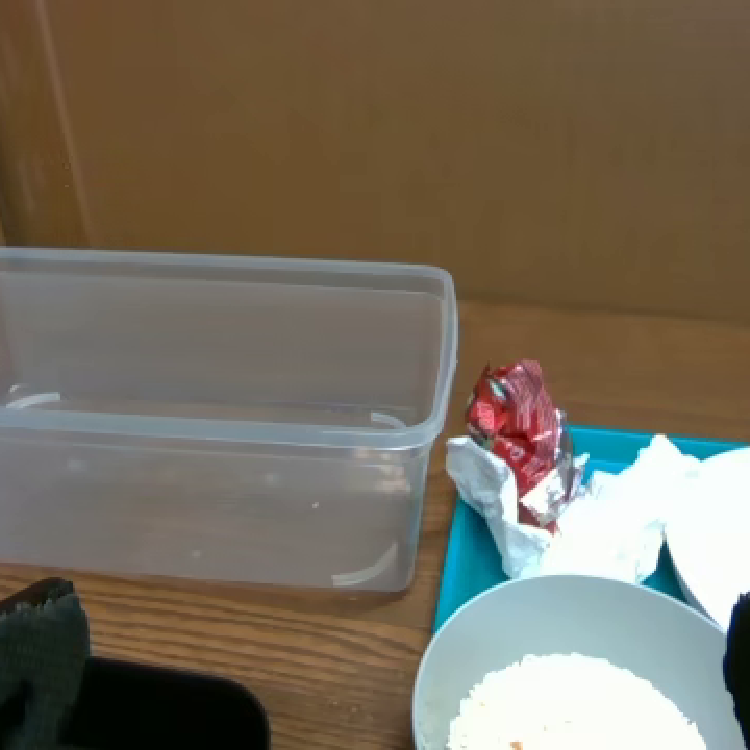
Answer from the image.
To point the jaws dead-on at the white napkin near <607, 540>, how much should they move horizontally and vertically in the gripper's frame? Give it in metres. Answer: Right: 0.092 m and down: 0.132 m
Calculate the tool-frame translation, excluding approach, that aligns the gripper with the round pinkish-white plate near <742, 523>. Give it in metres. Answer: Right: 0.172 m and down: 0.149 m
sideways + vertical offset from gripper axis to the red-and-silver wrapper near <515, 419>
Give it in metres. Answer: Right: 0.057 m and down: 0.106 m
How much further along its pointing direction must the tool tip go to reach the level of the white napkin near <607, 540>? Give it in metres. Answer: 0.175 m
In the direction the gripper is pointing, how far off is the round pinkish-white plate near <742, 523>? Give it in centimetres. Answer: 20.8 cm
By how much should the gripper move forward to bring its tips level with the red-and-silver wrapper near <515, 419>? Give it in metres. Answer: 0.241 m
